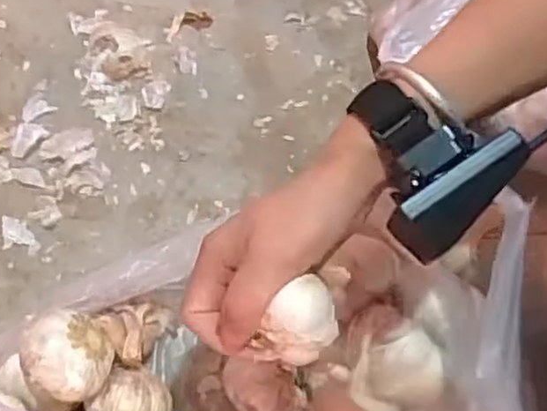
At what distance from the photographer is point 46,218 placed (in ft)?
1.756

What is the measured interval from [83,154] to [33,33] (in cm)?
14.5

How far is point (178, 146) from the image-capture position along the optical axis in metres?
0.575

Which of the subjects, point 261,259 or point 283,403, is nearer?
point 261,259

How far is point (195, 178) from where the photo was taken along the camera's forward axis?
22.13 inches

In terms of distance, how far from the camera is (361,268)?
42.3 cm

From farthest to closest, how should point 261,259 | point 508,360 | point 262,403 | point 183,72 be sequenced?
point 183,72 > point 262,403 > point 508,360 > point 261,259

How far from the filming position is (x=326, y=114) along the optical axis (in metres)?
0.598

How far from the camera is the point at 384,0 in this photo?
658mm

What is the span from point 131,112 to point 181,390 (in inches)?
9.37

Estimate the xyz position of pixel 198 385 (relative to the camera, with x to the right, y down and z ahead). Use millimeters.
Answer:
(-53, 128, 486)

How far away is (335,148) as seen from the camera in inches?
13.46

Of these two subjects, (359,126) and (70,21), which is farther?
(70,21)

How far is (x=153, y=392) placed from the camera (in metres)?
0.436

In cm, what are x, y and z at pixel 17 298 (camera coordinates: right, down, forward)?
(-19.2, 7.0, 50.5)

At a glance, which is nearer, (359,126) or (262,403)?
(359,126)

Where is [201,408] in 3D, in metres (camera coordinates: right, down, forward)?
(-0.051, 0.142, 0.478)

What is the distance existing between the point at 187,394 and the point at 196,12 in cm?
34.9

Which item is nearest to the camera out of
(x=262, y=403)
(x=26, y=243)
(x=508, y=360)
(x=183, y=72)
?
(x=508, y=360)

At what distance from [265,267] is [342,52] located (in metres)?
0.358

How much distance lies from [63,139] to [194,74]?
12.9 cm

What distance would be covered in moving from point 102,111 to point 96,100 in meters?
0.013

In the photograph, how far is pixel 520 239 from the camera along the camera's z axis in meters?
0.370
